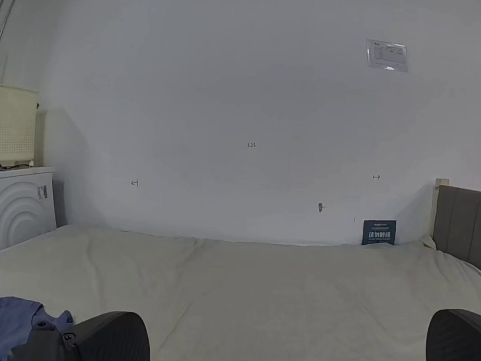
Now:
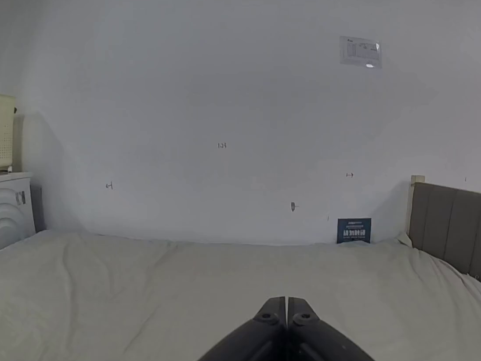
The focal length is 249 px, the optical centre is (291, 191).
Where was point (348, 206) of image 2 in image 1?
[375, 208]
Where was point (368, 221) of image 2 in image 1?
[393, 223]
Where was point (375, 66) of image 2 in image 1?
[398, 69]
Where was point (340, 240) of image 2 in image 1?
[365, 241]
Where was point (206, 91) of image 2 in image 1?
[236, 91]
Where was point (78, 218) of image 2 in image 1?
[101, 214]
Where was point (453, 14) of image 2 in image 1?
[475, 20]
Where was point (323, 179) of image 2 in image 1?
[351, 181]
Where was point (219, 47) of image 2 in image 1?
[249, 48]
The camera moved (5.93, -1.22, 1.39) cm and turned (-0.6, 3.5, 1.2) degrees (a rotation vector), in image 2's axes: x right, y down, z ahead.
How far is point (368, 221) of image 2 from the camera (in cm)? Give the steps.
In image 1: (393, 223)
Lens distortion: too large to triangulate
Depth ~ 121.3 cm
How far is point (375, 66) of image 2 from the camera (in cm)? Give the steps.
In image 1: (398, 69)
Lens distortion: too large to triangulate
Depth ~ 112.5 cm
